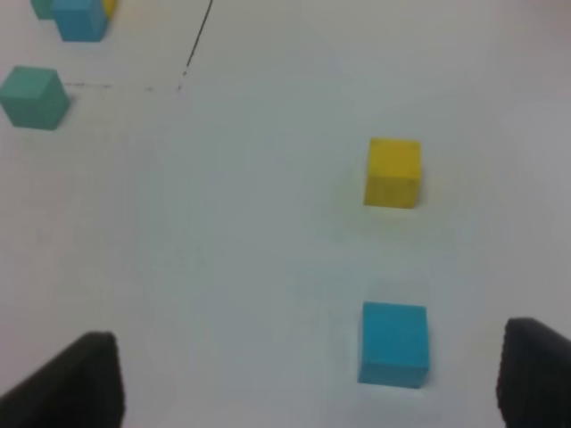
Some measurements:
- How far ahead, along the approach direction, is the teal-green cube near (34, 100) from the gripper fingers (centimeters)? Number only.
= 37.0
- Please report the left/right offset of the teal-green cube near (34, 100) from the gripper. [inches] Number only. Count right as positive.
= -8.5
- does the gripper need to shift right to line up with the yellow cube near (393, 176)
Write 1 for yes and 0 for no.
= 1
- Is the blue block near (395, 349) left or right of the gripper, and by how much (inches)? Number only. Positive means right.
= 2.5
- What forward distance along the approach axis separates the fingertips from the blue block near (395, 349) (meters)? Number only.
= 0.167
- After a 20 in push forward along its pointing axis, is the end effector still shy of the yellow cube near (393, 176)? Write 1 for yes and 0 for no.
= 0
